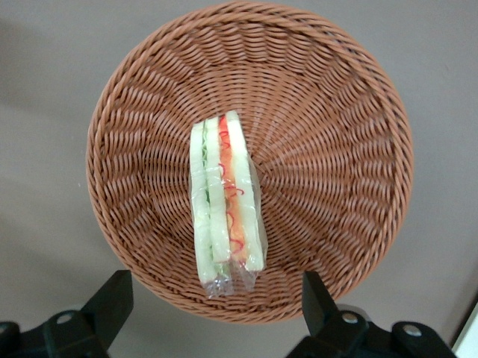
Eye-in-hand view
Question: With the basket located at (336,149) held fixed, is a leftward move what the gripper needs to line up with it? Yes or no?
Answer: no

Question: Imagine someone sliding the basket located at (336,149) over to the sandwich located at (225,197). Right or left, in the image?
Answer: left

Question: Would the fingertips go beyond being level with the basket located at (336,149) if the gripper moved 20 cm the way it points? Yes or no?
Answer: yes

